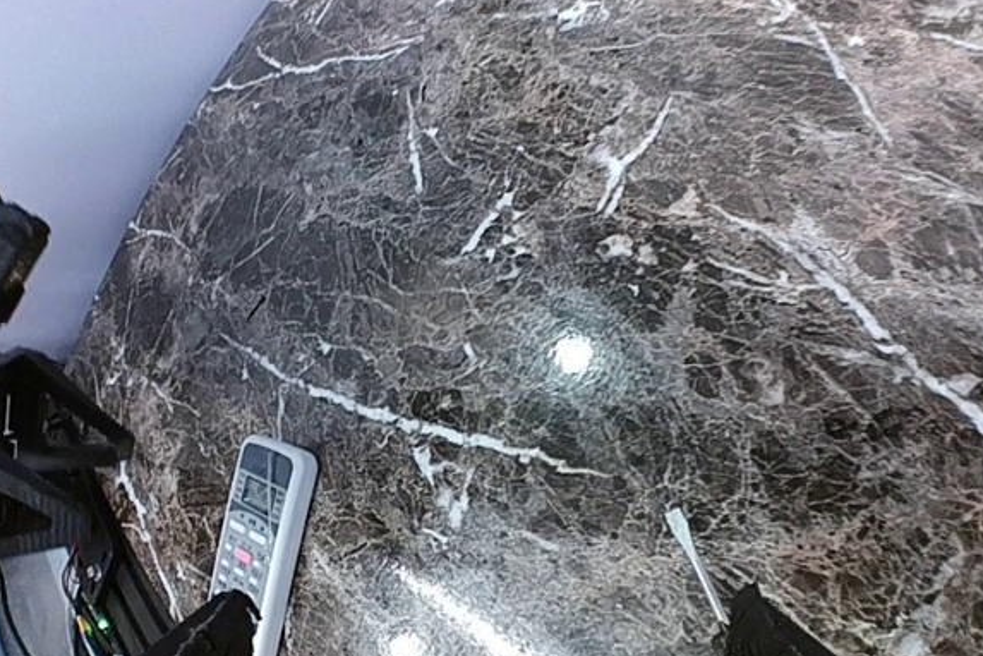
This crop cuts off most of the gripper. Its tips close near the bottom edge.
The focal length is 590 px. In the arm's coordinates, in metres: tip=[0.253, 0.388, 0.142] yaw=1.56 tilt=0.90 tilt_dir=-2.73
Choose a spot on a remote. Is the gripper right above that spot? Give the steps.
Remote: pixel (273, 483)
Where the gripper would land: (653, 581)
Gap right in the image ≈ -0.187 m
Gap up in the image ≈ 0.045 m
Image right, in the arm's axes = (cos(yaw), sin(yaw)) = (cos(1.56), sin(1.56)) = (0.011, 1.000)
Image up, in the arm's axes = (-sin(yaw), cos(yaw)) = (-1.000, 0.011)
Move = gap right · image right + gap up · image up = -0.187 · (0.011, 1.000) + 0.045 · (-1.000, 0.011) = (-0.047, -0.187) m
Goal = tip + move = (0.253, 0.388) + (-0.047, -0.187) = (0.206, 0.201) m
Distance to move = √((-0.047)² + (-0.187)²) = 0.193 m
Lined up (within 0.02 m)? 0.193 ≥ 0.02, so no
